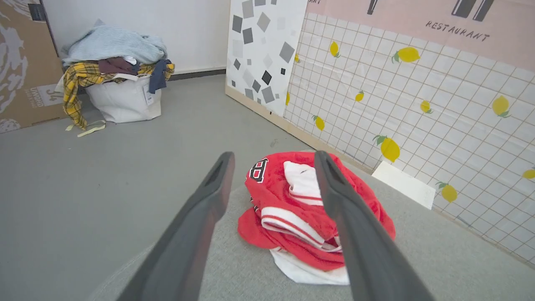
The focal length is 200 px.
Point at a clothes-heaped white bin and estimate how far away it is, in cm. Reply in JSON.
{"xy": [126, 100], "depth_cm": 101.6}
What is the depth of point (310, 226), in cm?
23.5
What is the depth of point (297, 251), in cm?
24.8
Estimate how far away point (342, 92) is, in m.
0.92
